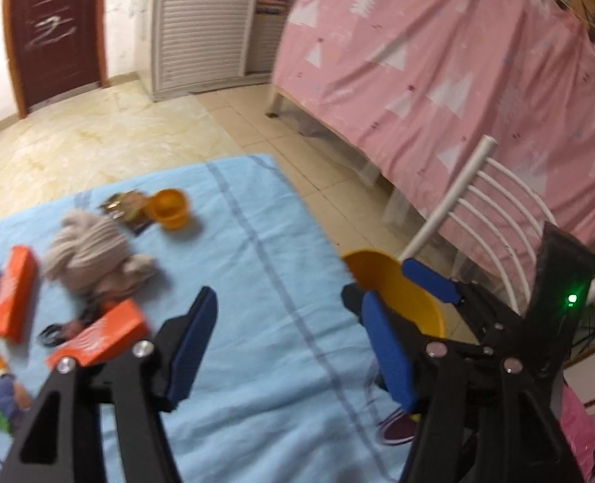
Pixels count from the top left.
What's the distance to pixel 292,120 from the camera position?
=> About 74in
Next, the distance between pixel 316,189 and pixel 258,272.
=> About 51in
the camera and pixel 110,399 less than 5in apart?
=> Yes
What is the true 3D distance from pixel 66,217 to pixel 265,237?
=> About 8in
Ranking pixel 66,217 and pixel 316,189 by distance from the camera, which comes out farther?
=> Pixel 316,189
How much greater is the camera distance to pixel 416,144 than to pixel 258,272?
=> About 36in
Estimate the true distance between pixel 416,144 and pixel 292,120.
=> About 40in
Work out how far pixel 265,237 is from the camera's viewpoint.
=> About 11in
